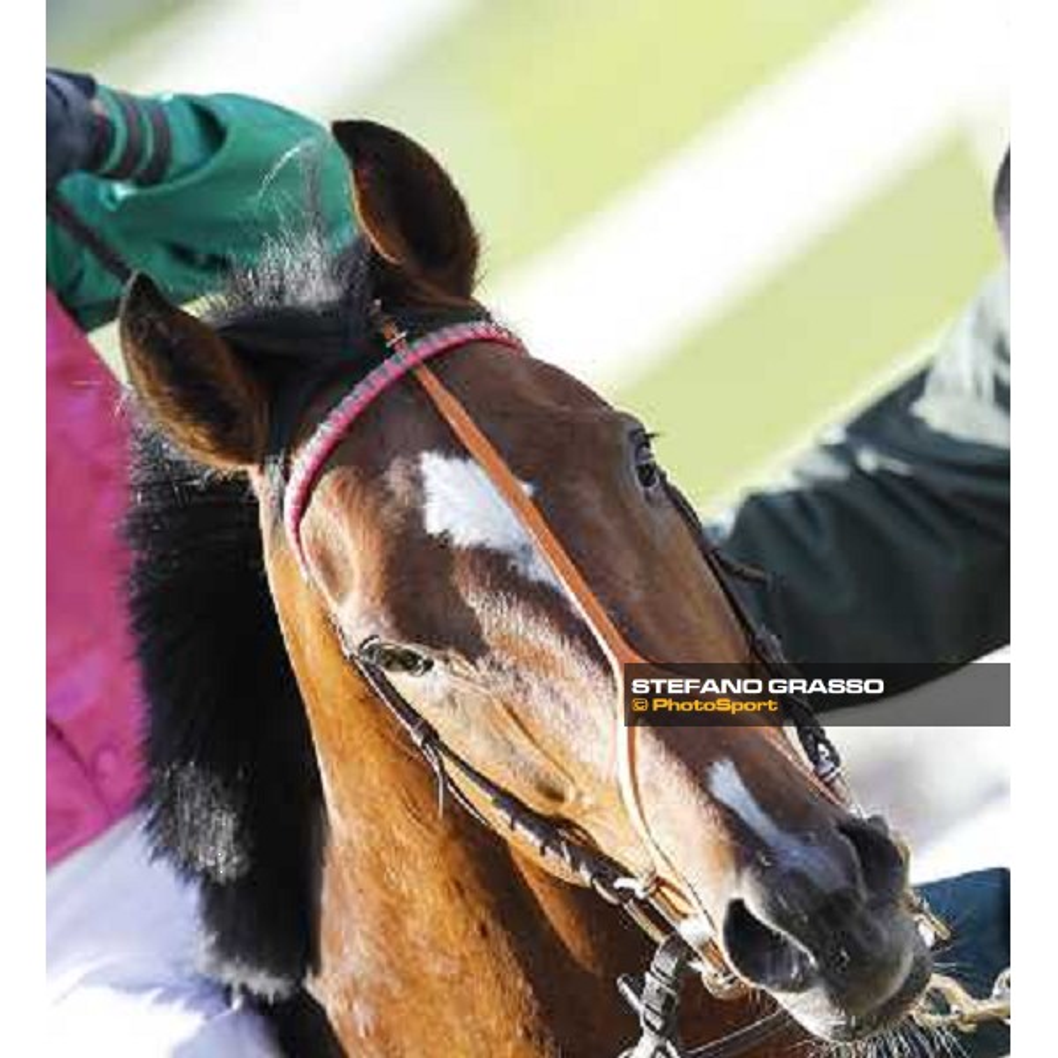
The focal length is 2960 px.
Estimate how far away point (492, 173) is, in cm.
255.4
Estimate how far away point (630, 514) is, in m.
1.913
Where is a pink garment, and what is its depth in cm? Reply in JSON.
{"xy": [85, 598], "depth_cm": 255.0}
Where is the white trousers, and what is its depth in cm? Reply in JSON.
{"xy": [134, 961], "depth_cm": 224.6}
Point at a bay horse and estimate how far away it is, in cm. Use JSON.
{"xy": [466, 651], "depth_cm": 190.0}
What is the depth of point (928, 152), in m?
2.414
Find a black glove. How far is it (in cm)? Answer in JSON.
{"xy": [73, 126], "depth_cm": 248.2}
